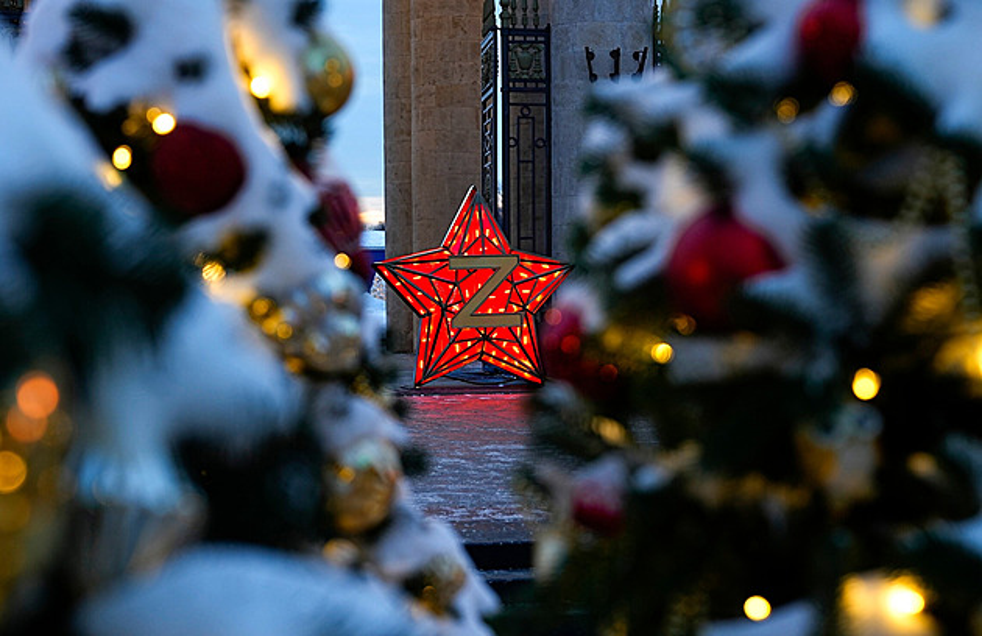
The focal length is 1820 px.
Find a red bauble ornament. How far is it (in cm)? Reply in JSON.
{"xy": [716, 265], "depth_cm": 133.1}
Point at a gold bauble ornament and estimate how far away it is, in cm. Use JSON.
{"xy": [315, 325], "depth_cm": 143.9}
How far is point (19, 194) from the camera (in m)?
1.042
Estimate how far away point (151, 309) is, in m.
1.052
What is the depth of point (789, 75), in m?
1.351
